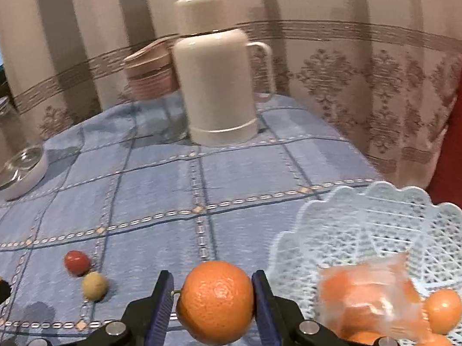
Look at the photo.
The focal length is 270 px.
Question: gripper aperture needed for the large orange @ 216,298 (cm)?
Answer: 3.0 centimetres

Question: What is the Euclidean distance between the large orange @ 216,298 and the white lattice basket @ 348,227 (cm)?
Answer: 17.1 centimetres

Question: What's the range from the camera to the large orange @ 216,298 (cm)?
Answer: 9.6 centimetres

